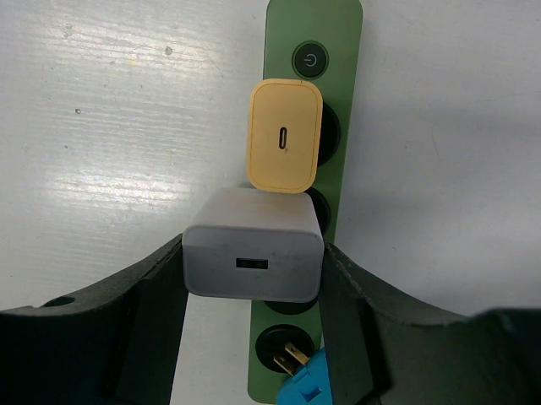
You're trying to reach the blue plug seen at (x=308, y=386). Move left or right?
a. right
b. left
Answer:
a. right
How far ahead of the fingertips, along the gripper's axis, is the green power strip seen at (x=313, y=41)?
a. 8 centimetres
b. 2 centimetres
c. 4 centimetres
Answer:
a. 8 centimetres
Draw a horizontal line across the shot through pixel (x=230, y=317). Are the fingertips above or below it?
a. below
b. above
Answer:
b. above
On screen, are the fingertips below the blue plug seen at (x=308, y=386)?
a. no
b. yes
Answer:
a. no
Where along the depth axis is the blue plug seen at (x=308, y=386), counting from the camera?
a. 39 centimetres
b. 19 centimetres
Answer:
b. 19 centimetres
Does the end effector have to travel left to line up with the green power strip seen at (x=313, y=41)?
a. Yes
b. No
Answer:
b. No
